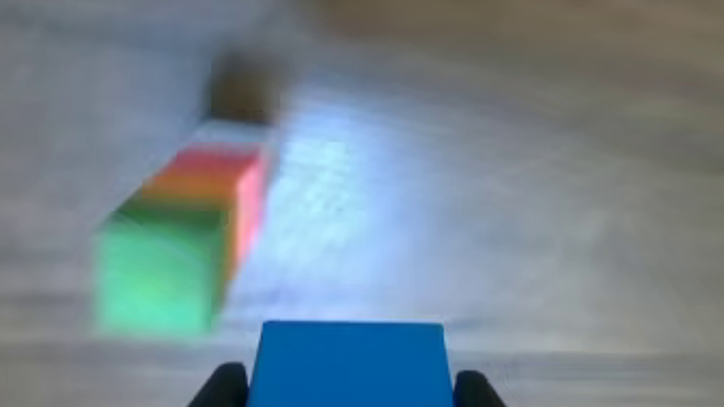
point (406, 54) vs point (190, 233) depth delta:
87 mm
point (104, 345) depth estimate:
278 mm
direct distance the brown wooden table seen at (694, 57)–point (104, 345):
245 mm
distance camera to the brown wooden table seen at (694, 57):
248 mm
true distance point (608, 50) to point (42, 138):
205 mm
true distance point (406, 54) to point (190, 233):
118 mm
